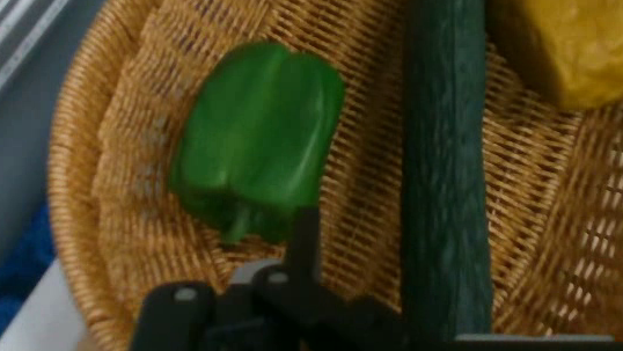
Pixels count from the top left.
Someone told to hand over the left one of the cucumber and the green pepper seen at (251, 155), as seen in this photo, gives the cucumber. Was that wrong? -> Yes
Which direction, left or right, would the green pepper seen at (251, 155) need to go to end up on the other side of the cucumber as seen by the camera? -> Right
